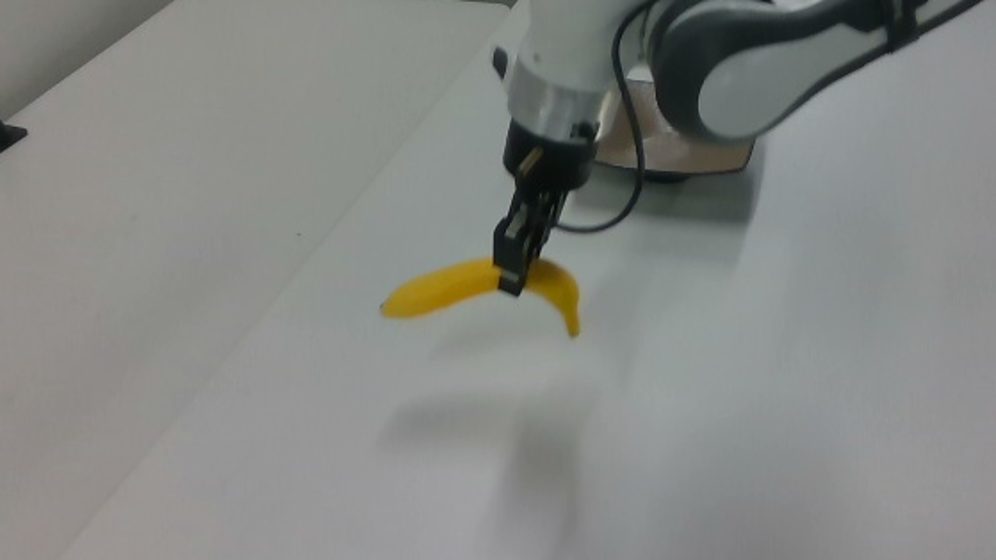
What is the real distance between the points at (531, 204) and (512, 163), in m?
0.037
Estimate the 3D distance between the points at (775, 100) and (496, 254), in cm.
27.7
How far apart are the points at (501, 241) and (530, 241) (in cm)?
4.6
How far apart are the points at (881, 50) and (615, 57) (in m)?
0.186
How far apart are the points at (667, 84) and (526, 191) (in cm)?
17.9
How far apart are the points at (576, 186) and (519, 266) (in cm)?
8.4
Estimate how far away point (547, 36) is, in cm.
79.9
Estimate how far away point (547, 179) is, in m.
0.870
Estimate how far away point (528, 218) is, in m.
0.890
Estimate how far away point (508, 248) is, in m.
0.890
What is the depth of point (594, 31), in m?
0.780
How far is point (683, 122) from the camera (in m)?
0.753
